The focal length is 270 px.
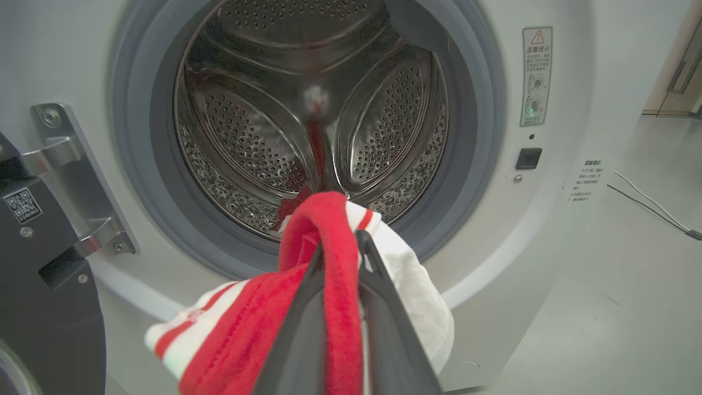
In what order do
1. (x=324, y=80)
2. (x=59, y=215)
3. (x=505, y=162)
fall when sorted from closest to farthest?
(x=59, y=215), (x=505, y=162), (x=324, y=80)

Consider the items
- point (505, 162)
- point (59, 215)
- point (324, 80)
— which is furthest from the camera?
point (324, 80)

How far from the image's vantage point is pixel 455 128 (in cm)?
25.5

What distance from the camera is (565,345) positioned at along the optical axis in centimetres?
58.3

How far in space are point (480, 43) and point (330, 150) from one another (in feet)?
1.43

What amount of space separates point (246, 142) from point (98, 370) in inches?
18.90

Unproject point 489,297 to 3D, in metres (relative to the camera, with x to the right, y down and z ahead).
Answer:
(0.176, 0.104, 0.334)

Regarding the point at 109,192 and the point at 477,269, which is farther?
the point at 477,269

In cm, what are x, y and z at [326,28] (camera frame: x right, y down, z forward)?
(-4.2, -33.0, 46.1)

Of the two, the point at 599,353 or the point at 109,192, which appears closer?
the point at 109,192

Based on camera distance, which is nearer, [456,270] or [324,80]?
[456,270]

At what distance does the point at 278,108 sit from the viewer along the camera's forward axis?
558mm

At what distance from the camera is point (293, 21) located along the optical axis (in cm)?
45.4

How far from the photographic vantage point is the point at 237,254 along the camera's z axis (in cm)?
28.6

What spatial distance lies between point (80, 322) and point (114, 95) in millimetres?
175

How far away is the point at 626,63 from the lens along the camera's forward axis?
0.648ft

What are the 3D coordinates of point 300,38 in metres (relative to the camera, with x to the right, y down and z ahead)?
(-0.088, -0.317, 0.469)

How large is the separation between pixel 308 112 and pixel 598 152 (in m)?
0.48

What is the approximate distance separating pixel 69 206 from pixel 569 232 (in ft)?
1.56

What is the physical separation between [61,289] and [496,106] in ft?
1.20

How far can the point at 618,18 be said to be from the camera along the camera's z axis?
17.9 cm

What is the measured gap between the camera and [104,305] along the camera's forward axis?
0.26m

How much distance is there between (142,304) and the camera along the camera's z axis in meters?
0.27
